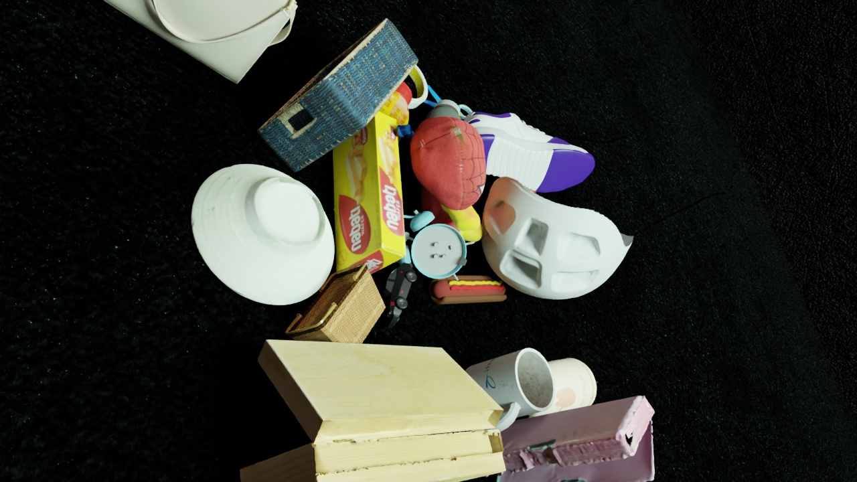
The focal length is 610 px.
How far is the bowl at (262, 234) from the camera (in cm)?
68.6
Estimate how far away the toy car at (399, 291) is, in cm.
79.1
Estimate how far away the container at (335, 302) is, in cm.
70.5
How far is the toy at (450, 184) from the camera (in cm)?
84.5
